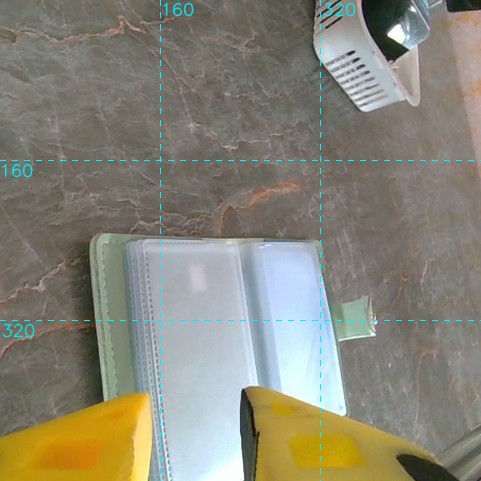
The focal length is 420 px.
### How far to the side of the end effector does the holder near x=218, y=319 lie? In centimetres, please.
0.9 centimetres right

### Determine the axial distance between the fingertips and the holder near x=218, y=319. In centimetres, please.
7.3 centimetres

